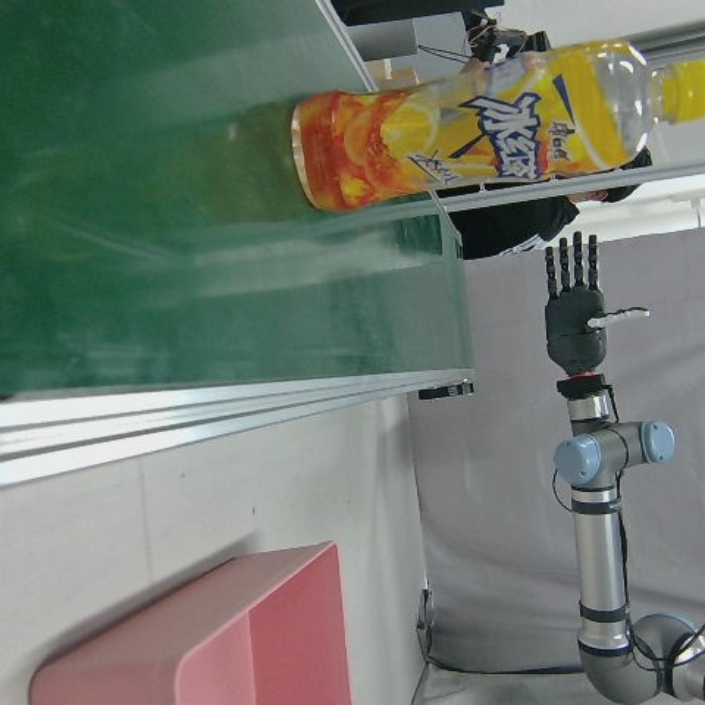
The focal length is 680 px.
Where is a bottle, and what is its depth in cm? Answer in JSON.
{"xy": [570, 110], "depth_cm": 36.2}
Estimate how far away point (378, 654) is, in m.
1.191
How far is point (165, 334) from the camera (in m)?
0.223
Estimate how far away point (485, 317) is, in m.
1.719
